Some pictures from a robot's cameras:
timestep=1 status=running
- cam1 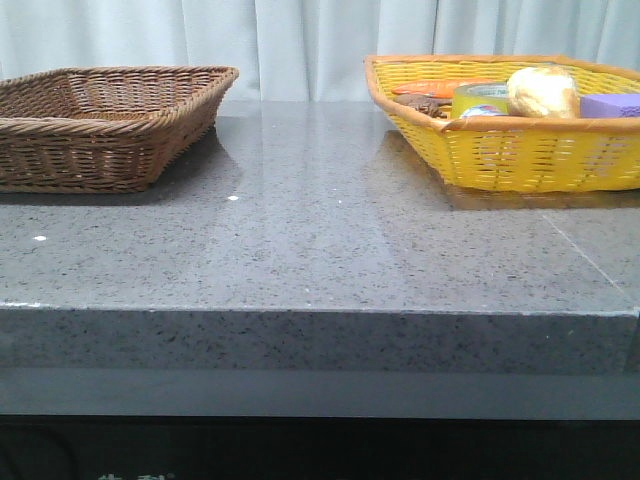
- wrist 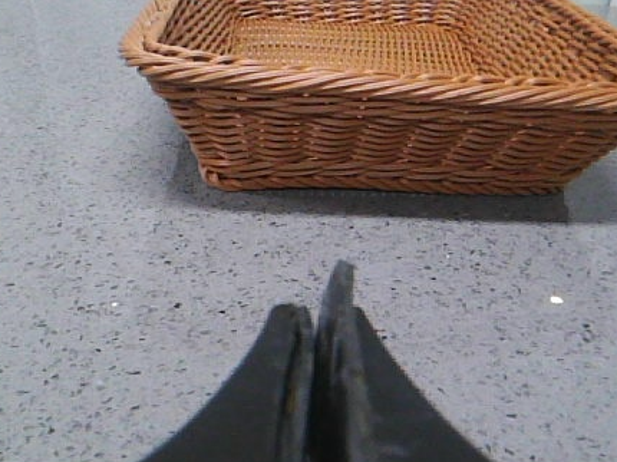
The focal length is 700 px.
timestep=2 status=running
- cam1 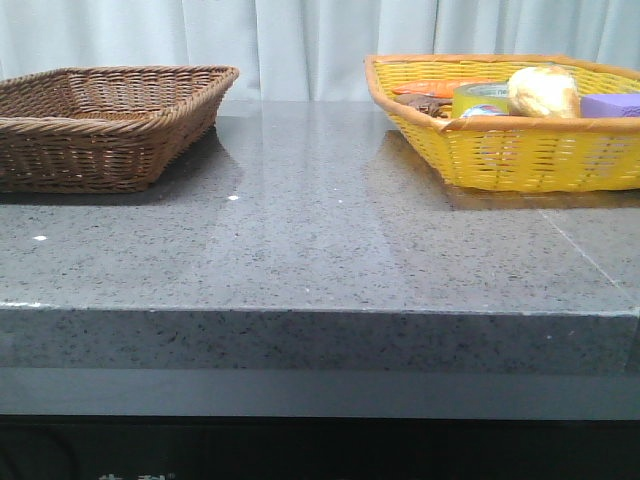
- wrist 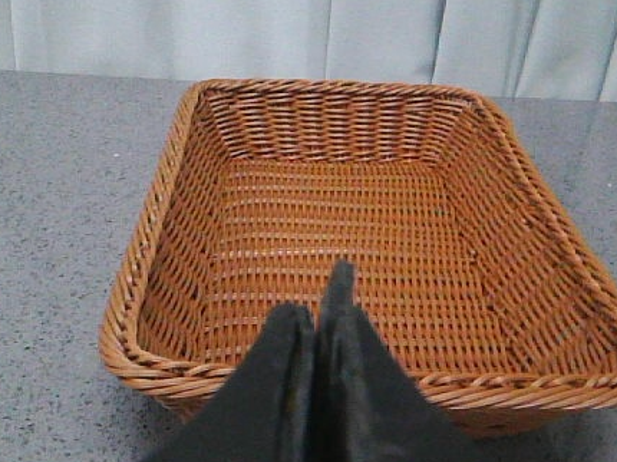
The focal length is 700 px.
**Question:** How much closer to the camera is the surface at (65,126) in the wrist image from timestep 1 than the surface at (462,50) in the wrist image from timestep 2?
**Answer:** 34.5 centimeters

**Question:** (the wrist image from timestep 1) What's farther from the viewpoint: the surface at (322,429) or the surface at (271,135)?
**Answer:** The surface at (271,135)

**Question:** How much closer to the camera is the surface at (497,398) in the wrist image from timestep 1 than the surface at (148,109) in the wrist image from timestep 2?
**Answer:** 44.9 centimeters

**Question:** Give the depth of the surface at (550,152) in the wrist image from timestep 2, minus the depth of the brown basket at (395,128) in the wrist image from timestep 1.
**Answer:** 35.2 centimeters

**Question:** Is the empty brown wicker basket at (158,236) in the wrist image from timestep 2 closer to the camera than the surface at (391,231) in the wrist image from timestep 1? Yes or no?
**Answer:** No

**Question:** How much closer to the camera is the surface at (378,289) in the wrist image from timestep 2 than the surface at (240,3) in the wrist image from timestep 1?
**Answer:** 12.1 centimeters

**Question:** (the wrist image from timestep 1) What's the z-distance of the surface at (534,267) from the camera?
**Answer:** Roughly 28.0 centimeters

